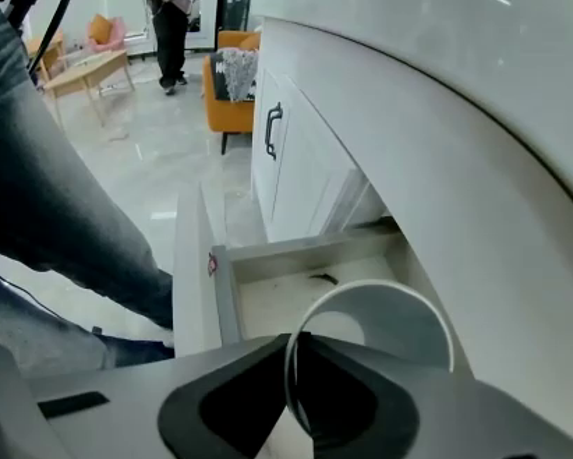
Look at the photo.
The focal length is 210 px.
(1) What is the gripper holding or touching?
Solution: A white cup-like container
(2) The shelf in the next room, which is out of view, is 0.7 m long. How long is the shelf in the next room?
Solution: 0.7 m
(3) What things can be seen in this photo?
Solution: In view are a gripper, a white cup-like container, an open drawer, white cabinets, an orange chair, a pink chair, a wooden table and people's legs.
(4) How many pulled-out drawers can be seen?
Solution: There is one pulled-out drawer.
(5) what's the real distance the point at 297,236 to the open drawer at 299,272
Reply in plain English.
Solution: About 5.8 inches.
